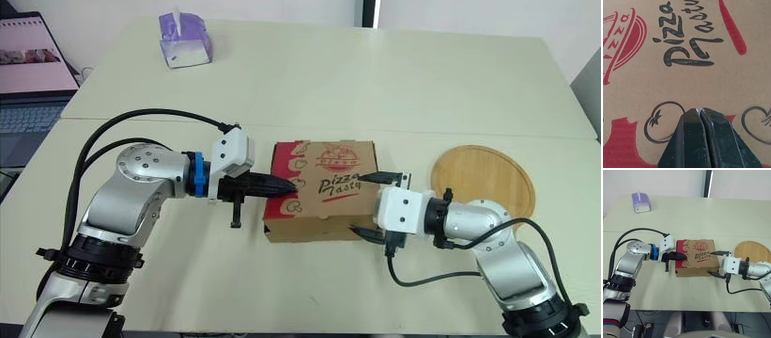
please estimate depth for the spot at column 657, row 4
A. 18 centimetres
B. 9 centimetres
A.
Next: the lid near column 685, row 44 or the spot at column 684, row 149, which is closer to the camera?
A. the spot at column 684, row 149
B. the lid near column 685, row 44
A.
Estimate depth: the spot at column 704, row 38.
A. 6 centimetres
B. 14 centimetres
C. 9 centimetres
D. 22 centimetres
B.
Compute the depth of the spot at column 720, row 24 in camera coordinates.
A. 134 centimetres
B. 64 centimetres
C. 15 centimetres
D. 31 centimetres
C.
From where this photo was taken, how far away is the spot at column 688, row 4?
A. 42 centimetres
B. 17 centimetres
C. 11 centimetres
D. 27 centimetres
B.
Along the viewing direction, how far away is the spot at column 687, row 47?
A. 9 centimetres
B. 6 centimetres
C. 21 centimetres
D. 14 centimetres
D.
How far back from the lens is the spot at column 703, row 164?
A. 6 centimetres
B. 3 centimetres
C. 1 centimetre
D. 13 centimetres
A.
